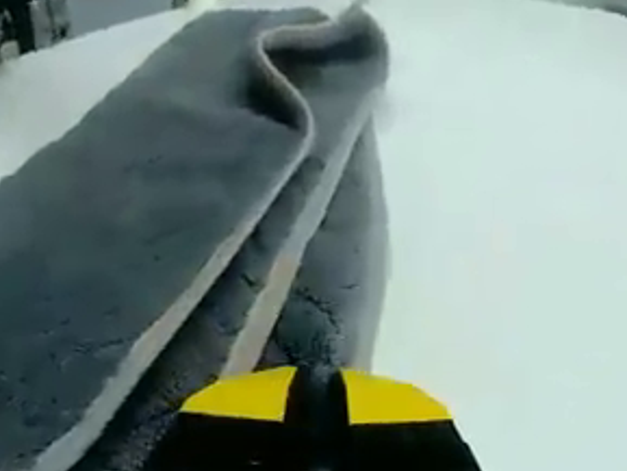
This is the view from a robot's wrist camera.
### How far is the surface at (x=120, y=16) from where the picture was taken?
2055 mm

### Report the depth value at the surface at (x=74, y=357).
110 mm

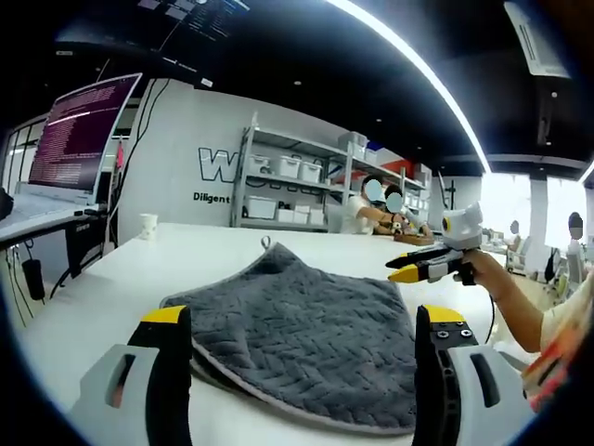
### How far is the surface at (x=438, y=129) from where the picture was taken?
2822 mm

### Report the depth value at the surface at (x=247, y=166).
2099 mm

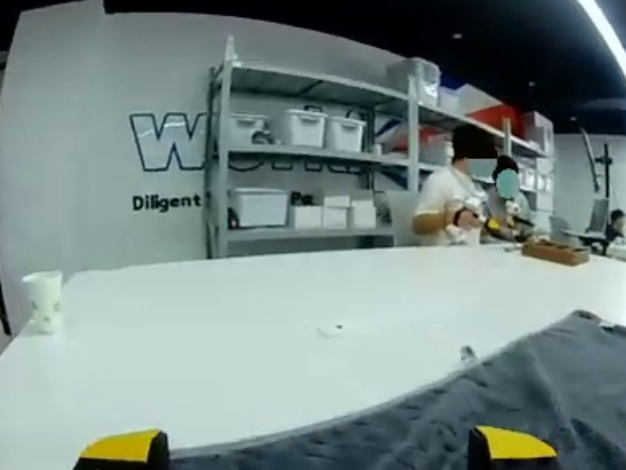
### How far is the surface at (x=459, y=275) from where the picture was taken?
811 mm

### Report the depth value at the surface at (x=143, y=180).
2280 mm

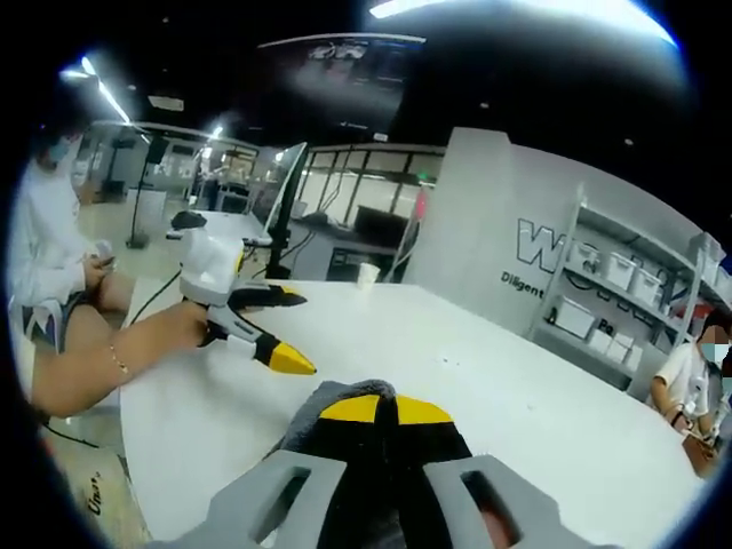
### How far is the surface at (x=461, y=151) from where the picture was taken?
2520 mm

### Report the depth value at the surface at (x=341, y=212).
4533 mm

